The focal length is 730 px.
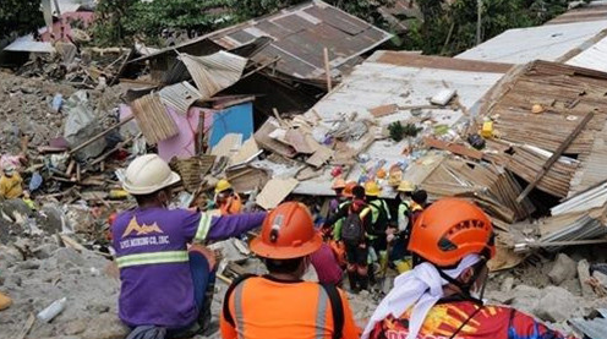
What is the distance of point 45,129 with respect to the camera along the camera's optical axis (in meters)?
16.8

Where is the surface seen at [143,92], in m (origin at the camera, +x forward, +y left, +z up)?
(16.12, 3.39, 1.65)

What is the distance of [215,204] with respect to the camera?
36.8 ft

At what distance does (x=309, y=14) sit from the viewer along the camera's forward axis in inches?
772

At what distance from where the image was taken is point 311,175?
11012mm

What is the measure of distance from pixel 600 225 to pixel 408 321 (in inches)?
260

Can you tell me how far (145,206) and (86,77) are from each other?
55.1 ft

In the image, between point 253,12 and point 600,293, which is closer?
point 600,293

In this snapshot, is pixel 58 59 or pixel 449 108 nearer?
pixel 449 108

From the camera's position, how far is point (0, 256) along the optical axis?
262 inches

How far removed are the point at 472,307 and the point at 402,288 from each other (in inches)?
10.9

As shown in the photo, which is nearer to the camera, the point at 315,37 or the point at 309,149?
the point at 309,149

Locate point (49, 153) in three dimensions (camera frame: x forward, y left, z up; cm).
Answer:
(1529, 506, 31)

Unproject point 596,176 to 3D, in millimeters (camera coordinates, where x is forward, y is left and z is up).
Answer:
(9359, -3880, -95)

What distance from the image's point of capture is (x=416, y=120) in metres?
11.7

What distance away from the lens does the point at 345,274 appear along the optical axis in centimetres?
923

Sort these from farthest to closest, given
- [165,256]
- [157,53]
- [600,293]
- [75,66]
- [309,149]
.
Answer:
[75,66] > [157,53] > [309,149] > [600,293] > [165,256]

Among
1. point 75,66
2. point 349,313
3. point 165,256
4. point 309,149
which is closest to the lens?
point 349,313

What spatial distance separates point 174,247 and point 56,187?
1035 cm

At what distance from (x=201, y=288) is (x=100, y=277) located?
2.00 metres

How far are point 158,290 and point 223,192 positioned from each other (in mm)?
6525

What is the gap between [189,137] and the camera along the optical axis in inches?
574

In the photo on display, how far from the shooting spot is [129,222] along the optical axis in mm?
4629
